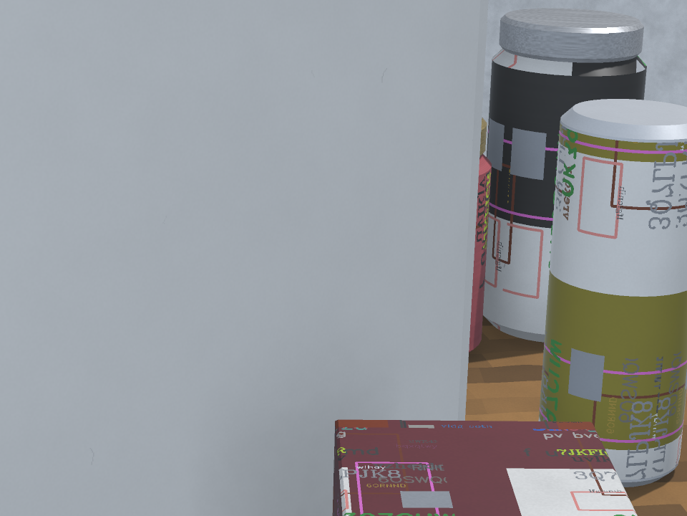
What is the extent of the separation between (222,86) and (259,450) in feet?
0.349

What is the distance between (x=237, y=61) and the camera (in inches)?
14.97

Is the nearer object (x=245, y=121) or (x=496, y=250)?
(x=245, y=121)

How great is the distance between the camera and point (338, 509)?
37.8cm

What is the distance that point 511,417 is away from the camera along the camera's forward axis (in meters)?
0.596

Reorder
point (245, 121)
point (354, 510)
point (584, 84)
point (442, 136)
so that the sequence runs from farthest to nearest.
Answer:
point (584, 84), point (442, 136), point (245, 121), point (354, 510)

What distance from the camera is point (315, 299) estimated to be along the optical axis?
418mm

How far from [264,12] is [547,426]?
137mm

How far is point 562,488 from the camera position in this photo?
0.372 meters

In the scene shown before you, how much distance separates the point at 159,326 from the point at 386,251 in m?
0.079

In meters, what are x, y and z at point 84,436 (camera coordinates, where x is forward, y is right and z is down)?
(0.378, -0.066, 0.046)

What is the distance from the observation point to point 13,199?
348mm

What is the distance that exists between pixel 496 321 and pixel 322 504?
0.850ft

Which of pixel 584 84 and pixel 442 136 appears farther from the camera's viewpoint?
pixel 584 84

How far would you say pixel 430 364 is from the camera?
457mm

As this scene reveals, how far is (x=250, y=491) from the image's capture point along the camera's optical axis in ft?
1.380

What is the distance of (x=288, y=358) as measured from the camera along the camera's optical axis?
0.417 meters

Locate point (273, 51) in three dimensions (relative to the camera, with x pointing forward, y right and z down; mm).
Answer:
(387, -18, -54)

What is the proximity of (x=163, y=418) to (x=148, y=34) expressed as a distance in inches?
4.03

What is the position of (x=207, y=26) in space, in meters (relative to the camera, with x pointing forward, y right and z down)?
(0.372, -0.034, -0.058)

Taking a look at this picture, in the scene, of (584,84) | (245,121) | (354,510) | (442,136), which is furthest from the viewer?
(584,84)

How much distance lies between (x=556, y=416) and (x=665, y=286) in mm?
64

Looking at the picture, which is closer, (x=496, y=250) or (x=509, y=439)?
(x=509, y=439)
